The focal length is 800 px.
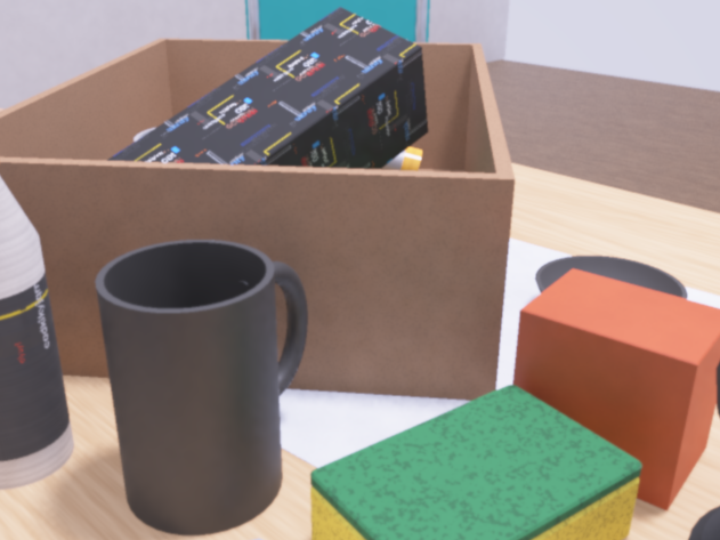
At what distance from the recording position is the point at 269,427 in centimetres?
32.8

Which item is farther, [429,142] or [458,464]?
[429,142]

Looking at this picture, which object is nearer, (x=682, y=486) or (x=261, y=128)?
(x=682, y=486)

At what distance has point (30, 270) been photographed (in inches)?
12.83

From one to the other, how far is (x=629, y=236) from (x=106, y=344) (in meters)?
0.446

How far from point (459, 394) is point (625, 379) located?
103mm

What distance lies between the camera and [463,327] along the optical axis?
1.309ft

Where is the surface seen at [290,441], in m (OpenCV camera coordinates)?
(-0.033, 0.082, 0.383)

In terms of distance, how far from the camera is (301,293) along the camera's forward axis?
14.66 inches

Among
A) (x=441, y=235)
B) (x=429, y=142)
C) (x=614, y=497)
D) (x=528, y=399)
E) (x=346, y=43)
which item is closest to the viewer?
(x=614, y=497)

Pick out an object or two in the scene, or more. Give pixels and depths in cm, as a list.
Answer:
- mug (199, 379): 29.5 cm
- sponge (479, 482): 30.1 cm
- block (627, 370): 33.0 cm

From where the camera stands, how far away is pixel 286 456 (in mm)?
373

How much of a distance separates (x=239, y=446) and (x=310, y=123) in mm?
204

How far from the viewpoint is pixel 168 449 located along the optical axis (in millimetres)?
307

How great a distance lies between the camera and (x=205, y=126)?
1.511 feet

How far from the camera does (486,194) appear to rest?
370mm

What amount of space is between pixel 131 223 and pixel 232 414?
133 millimetres

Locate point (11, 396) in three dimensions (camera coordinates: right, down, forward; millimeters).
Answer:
(-146, 53, 334)
